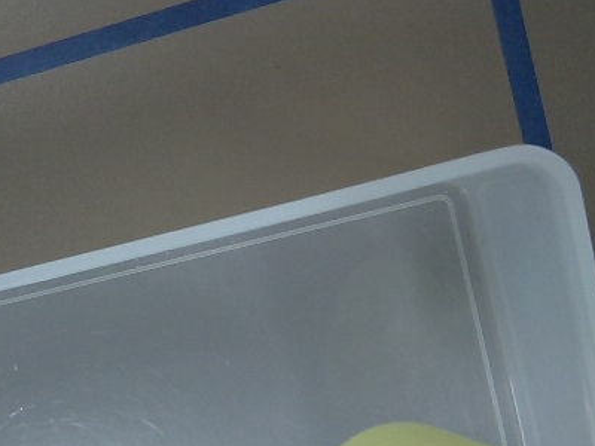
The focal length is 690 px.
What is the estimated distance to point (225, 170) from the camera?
275 mm

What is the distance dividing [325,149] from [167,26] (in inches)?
3.08

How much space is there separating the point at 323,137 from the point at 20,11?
0.430 feet

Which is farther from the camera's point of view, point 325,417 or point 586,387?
point 325,417

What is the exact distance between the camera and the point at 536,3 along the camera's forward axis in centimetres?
26.3

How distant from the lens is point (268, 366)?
0.917 ft

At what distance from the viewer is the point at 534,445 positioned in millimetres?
269

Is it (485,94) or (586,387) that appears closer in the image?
(586,387)

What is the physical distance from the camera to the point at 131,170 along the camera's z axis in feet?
0.910

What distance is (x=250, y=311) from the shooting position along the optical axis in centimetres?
27.8

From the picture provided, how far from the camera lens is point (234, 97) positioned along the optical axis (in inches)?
10.73

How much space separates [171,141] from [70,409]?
120 millimetres

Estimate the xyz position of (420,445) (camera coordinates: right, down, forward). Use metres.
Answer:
(0.033, 0.060, 0.186)

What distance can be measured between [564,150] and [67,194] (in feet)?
0.643

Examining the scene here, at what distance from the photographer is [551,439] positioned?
0.256m

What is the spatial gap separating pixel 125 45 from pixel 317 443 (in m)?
0.178

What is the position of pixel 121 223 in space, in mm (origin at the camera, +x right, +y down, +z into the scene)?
(-72, 0, 279)

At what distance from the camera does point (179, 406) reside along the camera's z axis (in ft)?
0.929

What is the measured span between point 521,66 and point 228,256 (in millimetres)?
134

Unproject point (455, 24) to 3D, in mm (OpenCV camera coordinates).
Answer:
(60, -75, 266)

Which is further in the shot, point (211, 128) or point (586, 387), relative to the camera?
point (211, 128)
